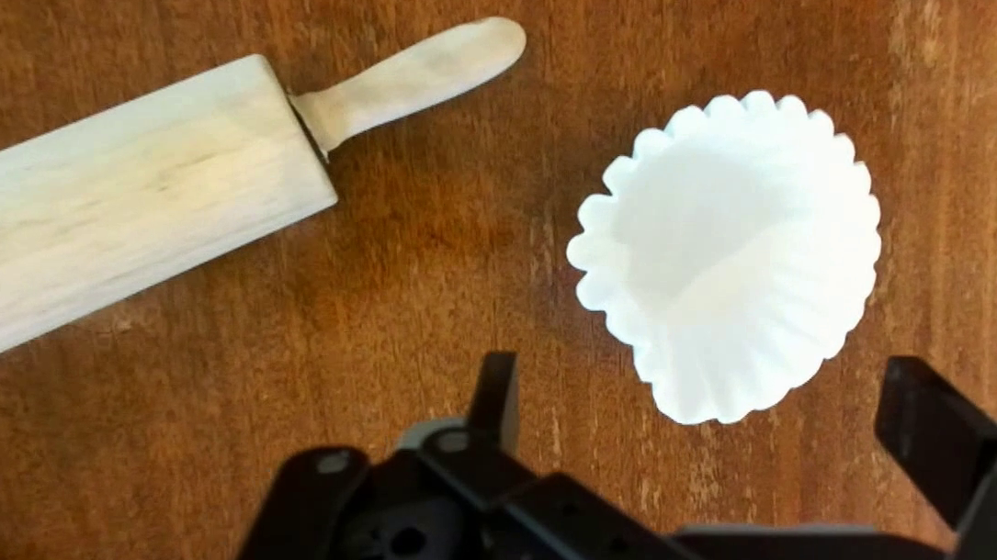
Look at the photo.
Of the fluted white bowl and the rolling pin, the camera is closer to the rolling pin.
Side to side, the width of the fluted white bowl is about 0.135 meters.
